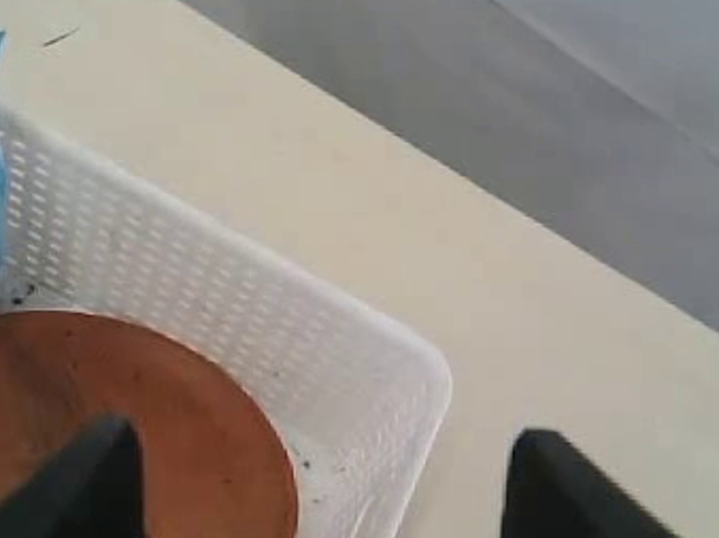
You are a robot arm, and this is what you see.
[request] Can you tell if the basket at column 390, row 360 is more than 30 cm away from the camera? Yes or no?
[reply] yes
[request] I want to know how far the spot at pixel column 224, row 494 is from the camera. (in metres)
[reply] approximately 0.388 m
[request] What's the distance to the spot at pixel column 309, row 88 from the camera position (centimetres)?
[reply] approximately 56.8 cm
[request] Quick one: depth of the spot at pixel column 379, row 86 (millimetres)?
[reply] approximately 939 mm
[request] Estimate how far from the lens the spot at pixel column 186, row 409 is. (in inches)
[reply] approximately 16.3 in
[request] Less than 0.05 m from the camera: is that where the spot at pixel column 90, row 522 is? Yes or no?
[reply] no
